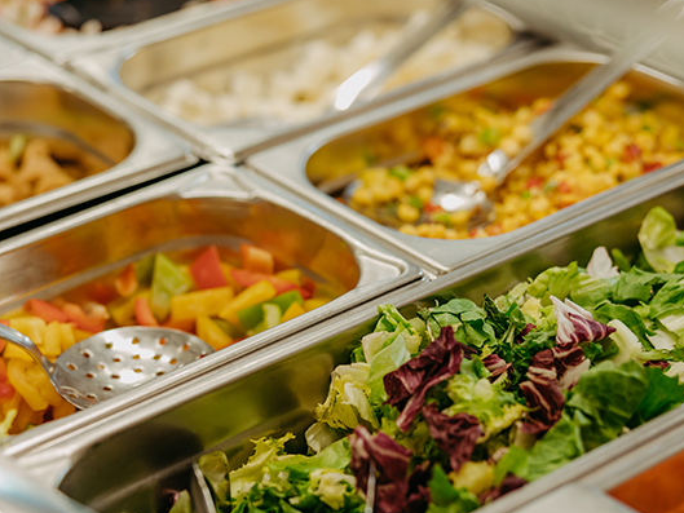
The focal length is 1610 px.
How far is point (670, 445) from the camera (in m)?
0.621
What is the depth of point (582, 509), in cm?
59.2
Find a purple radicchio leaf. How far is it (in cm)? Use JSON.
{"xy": [389, 480], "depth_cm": 62.6}
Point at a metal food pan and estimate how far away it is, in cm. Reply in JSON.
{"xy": [127, 242], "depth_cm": 79.8}
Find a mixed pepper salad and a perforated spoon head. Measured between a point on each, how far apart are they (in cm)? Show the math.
Mixed pepper salad: pixel (104, 306), depth ~ 79.3 cm
Perforated spoon head: pixel (122, 362), depth ~ 72.4 cm
Offset across the image ~ 2.9 cm
Depth offset = 79.3 - 72.4 = 6.9 cm
Distance = sqrt(offset across the image**2 + depth offset**2) = sqrt(2.9**2 + 6.9**2) = 7.5 cm
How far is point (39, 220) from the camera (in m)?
0.784
